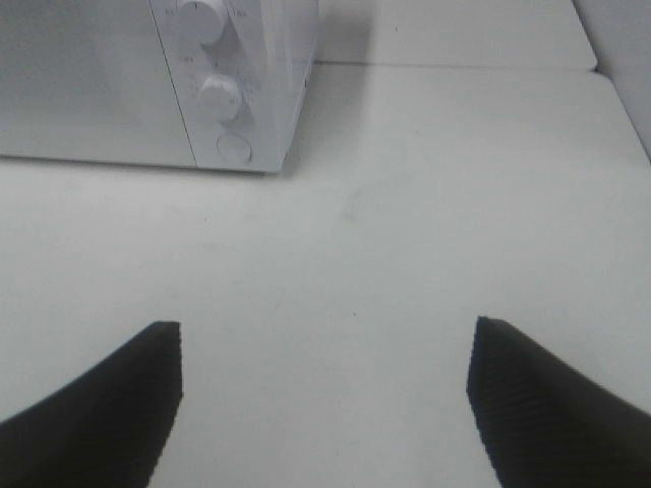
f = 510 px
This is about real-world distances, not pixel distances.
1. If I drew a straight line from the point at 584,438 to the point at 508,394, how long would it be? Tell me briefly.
2.6 centimeters
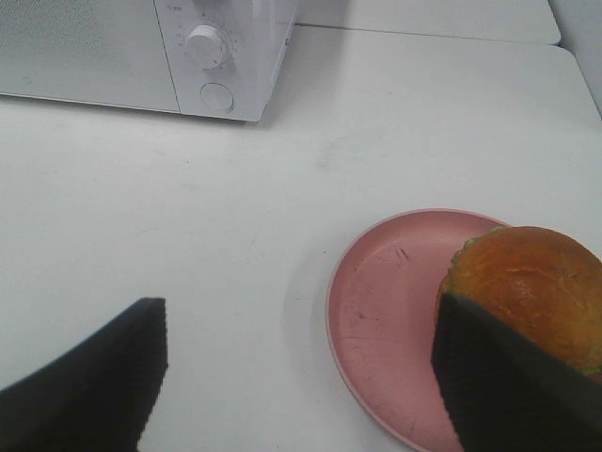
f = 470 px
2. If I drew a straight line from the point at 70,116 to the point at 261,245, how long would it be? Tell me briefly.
29.7 centimeters
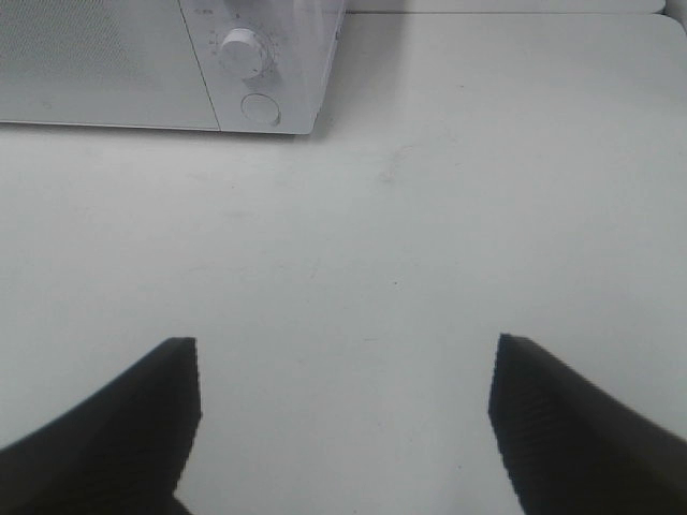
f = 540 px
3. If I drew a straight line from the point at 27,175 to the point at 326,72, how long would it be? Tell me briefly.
31.5 centimeters
